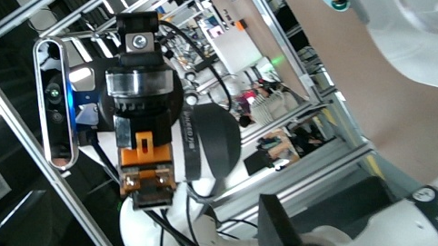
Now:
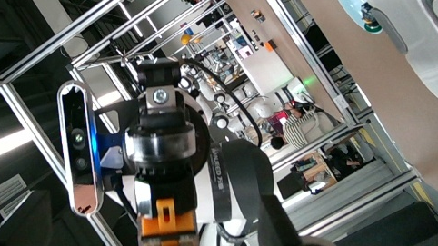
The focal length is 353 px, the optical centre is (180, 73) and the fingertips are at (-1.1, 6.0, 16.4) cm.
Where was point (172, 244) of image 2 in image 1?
[149, 174]
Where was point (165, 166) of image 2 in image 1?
[144, 101]
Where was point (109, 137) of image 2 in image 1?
[85, 94]
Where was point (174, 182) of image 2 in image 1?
[152, 116]
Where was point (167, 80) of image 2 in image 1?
[146, 28]
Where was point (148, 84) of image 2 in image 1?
[127, 31]
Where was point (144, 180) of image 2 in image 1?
[123, 115]
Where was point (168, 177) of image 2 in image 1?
[147, 112]
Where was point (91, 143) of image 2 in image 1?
[67, 99]
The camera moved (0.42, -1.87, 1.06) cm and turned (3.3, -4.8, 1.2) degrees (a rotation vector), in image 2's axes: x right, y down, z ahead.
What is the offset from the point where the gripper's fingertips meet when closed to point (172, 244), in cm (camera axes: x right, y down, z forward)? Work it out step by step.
Match in image 1: (149, 174)
Lens distortion: small
Without the rotation = (149, 174) rotated by (-3.3, 4.8, -1.2) degrees = (181, 196)
Disparity in y = 196 - 244 = -48 px
Pixels from centre = 196 - 73 = 123 px
Depth = (focal length * move down - pixels from centre * move ahead) / disparity = (353 * (-1.87) - 123 * 1.06) / (-48) = (-660.11 - 130.38) / (-48) = -790.49 / (-48) = 16.5 cm
Right of the camera = (x - centre x) * depth / focal length = (172 - 180) * 16.5 / 353 = -0.4 cm
Down from the camera = (y - centre y) * depth / focal length = (244 - 73) * 16.5 / 353 = 8.0 cm
From the fingertips = (right, down, depth) - fingertips = (-0.4, 8.0, 16.5) - (-1.1, 6.0, 16.4) = (0.7, 2.0, 0.1) cm
If I closed now, would that point be between the fingertips? no
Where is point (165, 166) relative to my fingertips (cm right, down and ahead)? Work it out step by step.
Match in image 1: (144, 101)
Lens distortion: small
Without the rotation = (144, 101) rotated by (-3.3, 4.8, -1.2) degrees = (174, 122)
Disparity in y = 122 - 166 = -44 px
Pixels from centre = 122 - 73 = 49 px
Depth = (focal length * move down - pixels from centre * move ahead) / disparity = (353 * (-1.87) - 49 * 1.06) / (-44) = (-660.11 - 51.94) / (-44) = -712.05 / (-44) = 16.2 cm
Right of the camera = (x - centre x) * depth / focal length = (165 - 180) * 16.2 / 353 = -0.7 cm
Down from the camera = (y - centre y) * depth / focal length = (166 - 73) * 16.2 / 353 = 4.3 cm
From the fingertips = (right, down, depth) - fingertips = (-0.7, 4.3, 16.2) - (-1.1, 6.0, 16.4) = (0.4, -1.7, -0.2) cm
If I closed now, would that point be between the fingertips? maybe
